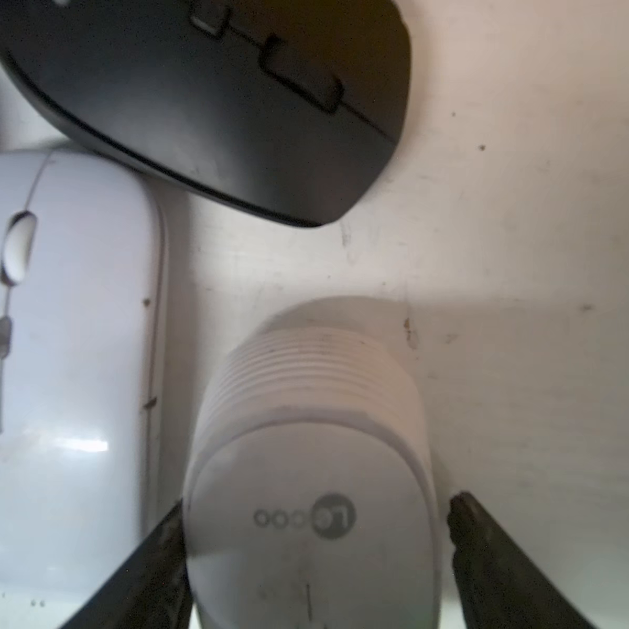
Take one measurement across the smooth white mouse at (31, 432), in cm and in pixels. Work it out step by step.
Actual size: about 10.2 cm
Edge pixels: (24, 589), (46, 148)
Size in pixels = sqrt((46 - 24)^2 + (589 - 148)^2) = 442 px
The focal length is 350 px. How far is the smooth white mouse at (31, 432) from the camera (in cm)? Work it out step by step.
Distance from the camera = focal length * actual size / size in pixels = 350 * 10.2 / 442 = 8.1 cm
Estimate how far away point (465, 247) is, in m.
0.095
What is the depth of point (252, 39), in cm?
6.8
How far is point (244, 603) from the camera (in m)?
0.075
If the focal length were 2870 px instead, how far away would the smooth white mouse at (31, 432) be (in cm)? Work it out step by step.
Distance from the camera = focal length * actual size / size in pixels = 2870 * 10.2 / 442 = 66.2 cm
